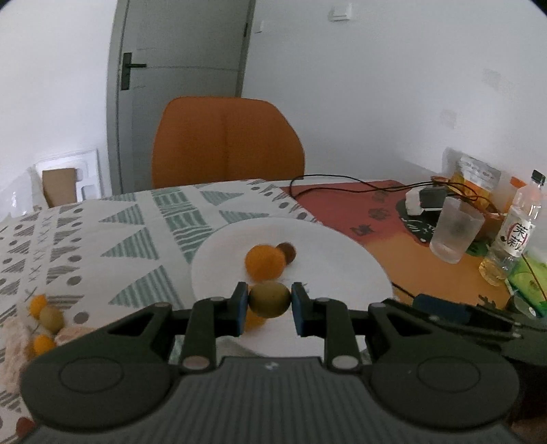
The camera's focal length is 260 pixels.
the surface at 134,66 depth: 42.7 in.
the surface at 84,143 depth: 45.9 in.
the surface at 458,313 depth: 6.2 in.
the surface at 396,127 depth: 28.8 in.
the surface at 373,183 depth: 26.4 in.
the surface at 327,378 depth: 2.1 in.
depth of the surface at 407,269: 13.6 in.
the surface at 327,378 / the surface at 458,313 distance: 6.9 in.
